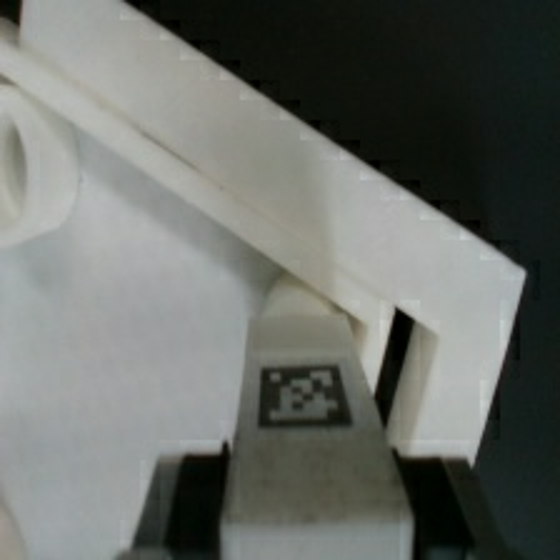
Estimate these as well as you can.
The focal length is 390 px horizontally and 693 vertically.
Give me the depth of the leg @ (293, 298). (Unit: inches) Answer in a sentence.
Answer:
The range from the camera to the leg @ (293, 298) is 5.3 in.
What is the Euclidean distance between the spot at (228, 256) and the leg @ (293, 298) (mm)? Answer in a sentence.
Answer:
The direct distance between the spot at (228, 256) and the leg @ (293, 298) works out to 34 mm.
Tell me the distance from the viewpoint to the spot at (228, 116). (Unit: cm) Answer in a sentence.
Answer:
Seen from the camera, the spot at (228, 116) lies at a depth of 12.4 cm.
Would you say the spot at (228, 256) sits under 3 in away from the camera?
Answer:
no
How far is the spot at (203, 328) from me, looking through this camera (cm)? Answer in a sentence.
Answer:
Measured from the camera, the spot at (203, 328) is 16.1 cm away.
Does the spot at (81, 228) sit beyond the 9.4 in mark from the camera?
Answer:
no
